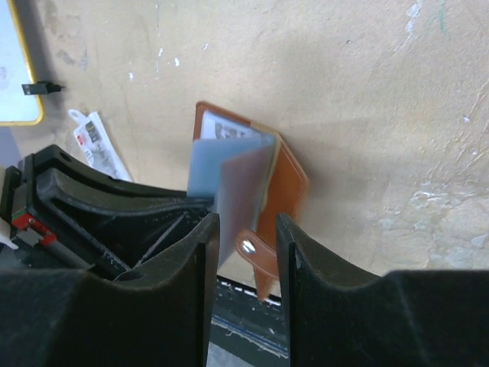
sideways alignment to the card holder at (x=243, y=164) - Left by 0.003m
